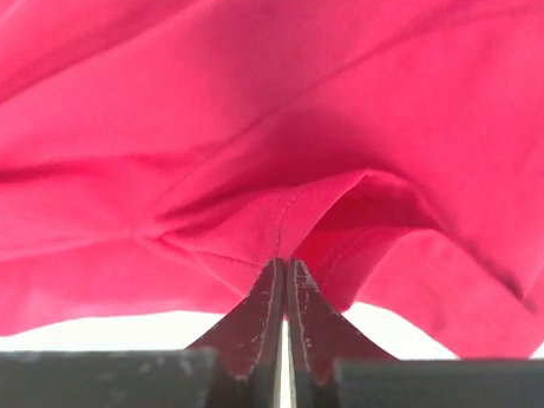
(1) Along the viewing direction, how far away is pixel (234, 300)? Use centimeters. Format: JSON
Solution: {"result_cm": 23.3}
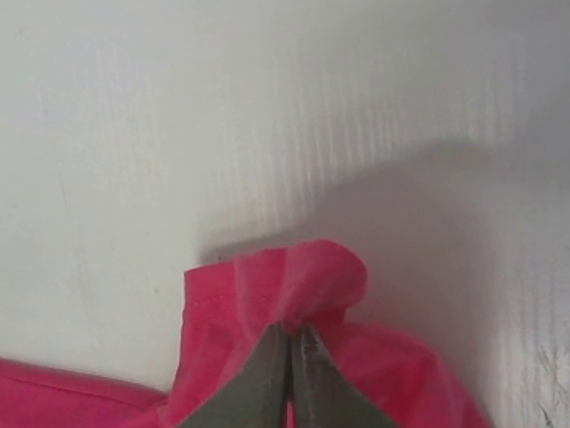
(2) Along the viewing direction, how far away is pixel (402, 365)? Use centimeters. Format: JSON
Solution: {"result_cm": 19.3}
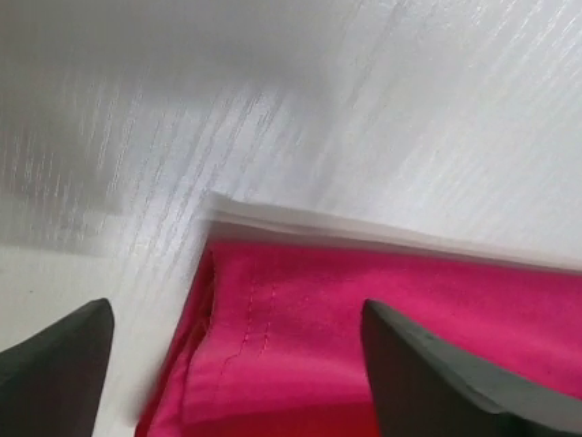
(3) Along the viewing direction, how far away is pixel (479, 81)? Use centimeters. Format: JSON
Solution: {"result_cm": 13.1}
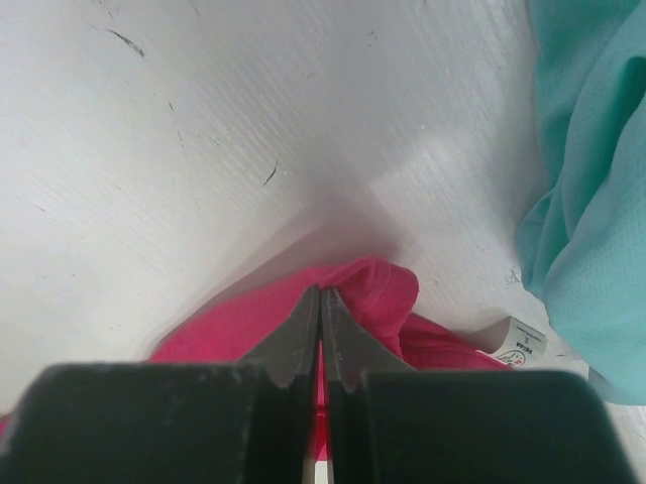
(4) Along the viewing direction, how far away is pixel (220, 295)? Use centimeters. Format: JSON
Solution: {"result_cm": 22.7}
